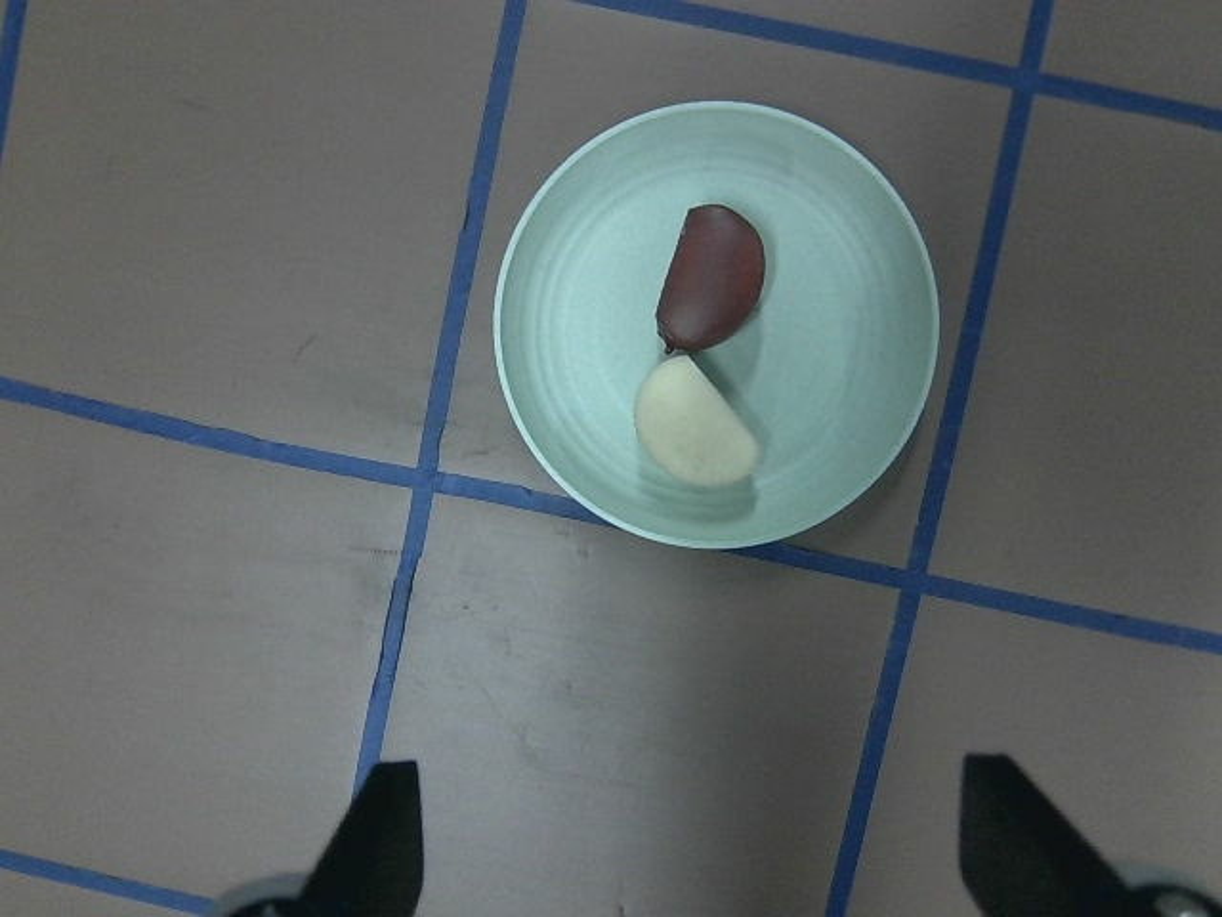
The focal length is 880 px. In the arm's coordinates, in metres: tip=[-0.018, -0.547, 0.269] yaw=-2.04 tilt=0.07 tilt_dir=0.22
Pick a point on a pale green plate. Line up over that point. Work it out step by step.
Pale green plate: at (825, 373)
Spot straight below the gripper: (666, 549)
Offset right in the image: about 0.077 m
Offset up in the image: about 0.085 m
Image right, in the arm's axes = (cos(yaw), sin(yaw)) = (cos(-2.04), sin(-2.04)) = (-0.452, -0.892)
Image up, in the arm's axes = (-sin(yaw), cos(yaw)) = (0.892, -0.452)
Move = offset right * image right + offset up * image up = 0.077 * (-0.452, -0.892) + 0.085 * (0.892, -0.452) = (0.041, -0.107) m
Goal = tip + move = (-0.018, -0.547) + (0.041, -0.107) = (0.023, -0.654) m
Length of the move = sqrt(0.041^2 + (-0.107)^2) = 0.115 m
Lined up already (within 0.02 m)? 0.115 >= 0.02, so no
